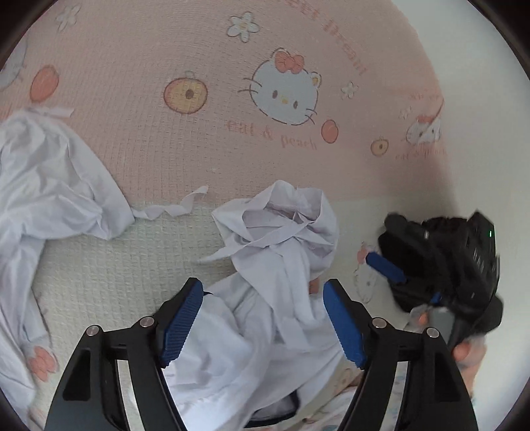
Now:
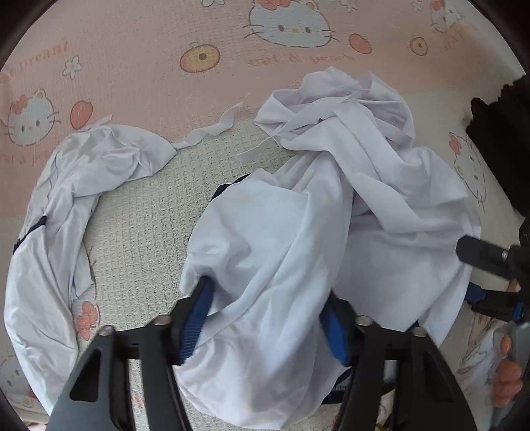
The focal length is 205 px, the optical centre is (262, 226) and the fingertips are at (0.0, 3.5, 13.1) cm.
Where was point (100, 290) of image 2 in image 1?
[56, 341]
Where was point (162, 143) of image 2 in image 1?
[122, 205]
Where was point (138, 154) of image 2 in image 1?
[99, 217]
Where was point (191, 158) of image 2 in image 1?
[148, 234]
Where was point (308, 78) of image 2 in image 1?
[274, 187]
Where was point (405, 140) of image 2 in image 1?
[321, 267]
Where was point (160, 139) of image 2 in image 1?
[120, 197]
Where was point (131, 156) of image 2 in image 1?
[92, 217]
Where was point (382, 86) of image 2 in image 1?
[326, 218]
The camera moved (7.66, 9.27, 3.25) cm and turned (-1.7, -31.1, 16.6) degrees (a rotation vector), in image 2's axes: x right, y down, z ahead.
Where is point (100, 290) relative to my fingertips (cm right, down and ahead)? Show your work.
In image 1: (56, 341)
Lens distortion: too large to triangulate
Depth ~ 15.4 cm
Right of the camera ~ -16.6 cm
Down from the camera ~ 6.6 cm
Offset = (right, down, depth) - fingertips = (-16.6, 6.6, 15.4) - (0.0, 3.5, 13.1) = (-16.6, 3.1, 2.3) cm
Between the fingers? no
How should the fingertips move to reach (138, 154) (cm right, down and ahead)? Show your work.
In image 1: (99, 217)
Lens distortion: noticeable, but triangulation still works here
With the camera's turn undone = (99, 217) rotated by (1.7, 31.1, -16.6) degrees = (237, 236)
Parallax in x = 237 - 138 = 99 px
Pixels from centre = 237 - 262 = -25 px
Depth = (focal length * move right - pixels from centre * move ahead) / parallax = (205 * 7.66 - (-25) * 3.25) / 99 = (1570.3 - (-81.25)) / 99 = 1651.55 / 99 = 16.7 cm
Right of the camera ~ -12.3 cm
Down from the camera ~ -7.1 cm
Offset = (right, down, depth) - fingertips = (-12.3, -7.1, 16.7) - (0.0, 3.5, 13.1) = (-12.3, -10.6, 3.6) cm
Between the fingers? no
